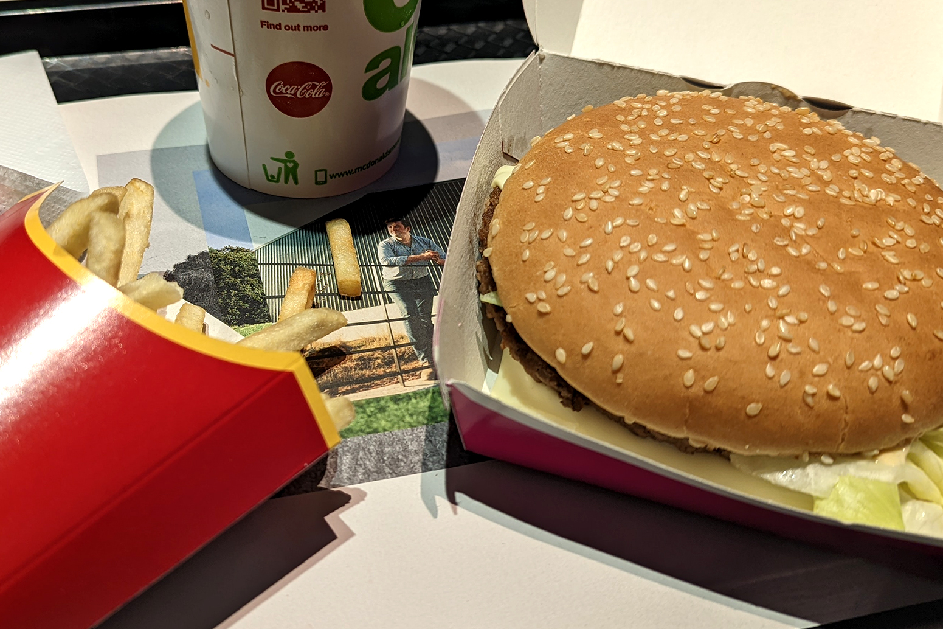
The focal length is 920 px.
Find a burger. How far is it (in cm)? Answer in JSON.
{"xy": [757, 302], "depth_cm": 20.1}
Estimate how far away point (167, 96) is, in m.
0.33
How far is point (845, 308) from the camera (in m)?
0.20
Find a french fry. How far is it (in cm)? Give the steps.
Position in the image: (135, 227)
Edge pixels: (129, 281), (140, 179)
Apparent span = sqrt((140 - 129)^2 + (281 - 179)^2) = 103 px
Physical span: about 2.3 cm
Depth = focal length * physical span / apparent span = 920 * 2.3 / 103 = 20.5 cm
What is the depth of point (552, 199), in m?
0.23
